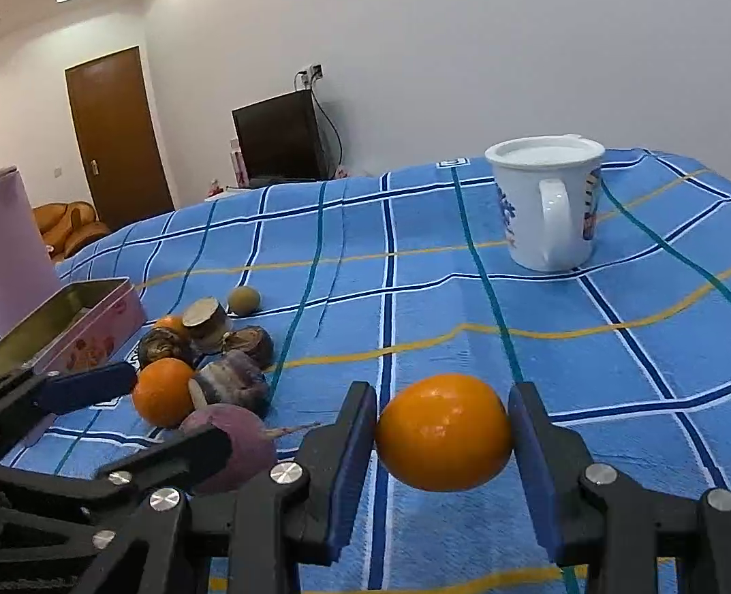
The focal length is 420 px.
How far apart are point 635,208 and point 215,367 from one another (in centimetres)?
36.9

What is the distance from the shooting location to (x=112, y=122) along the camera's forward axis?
11.524ft

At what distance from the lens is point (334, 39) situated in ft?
5.327

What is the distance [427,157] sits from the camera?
5.134 feet

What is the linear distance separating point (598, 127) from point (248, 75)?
2.036 m

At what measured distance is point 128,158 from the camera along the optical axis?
3748 mm

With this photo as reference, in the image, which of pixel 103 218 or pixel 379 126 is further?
pixel 103 218

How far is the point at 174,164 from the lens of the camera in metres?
3.819

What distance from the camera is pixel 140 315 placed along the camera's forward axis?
0.391 m

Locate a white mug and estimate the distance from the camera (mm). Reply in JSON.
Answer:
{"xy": [548, 212], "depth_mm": 261}

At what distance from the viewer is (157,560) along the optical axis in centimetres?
5.5

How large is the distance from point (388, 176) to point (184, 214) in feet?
0.931

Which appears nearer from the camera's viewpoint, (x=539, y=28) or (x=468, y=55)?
(x=539, y=28)

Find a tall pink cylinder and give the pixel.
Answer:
[6,246]

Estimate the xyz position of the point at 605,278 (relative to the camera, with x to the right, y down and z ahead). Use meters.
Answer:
(0.181, -0.013, 0.280)

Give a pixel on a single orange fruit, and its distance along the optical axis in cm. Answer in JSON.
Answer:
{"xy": [443, 433], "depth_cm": 10.2}

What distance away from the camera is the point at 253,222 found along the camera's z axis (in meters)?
0.481

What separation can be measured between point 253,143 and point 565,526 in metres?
2.427

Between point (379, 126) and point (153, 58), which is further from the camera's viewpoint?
point (153, 58)

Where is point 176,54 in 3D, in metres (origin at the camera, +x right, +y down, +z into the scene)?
(-1.719, -2.016, 2.892)
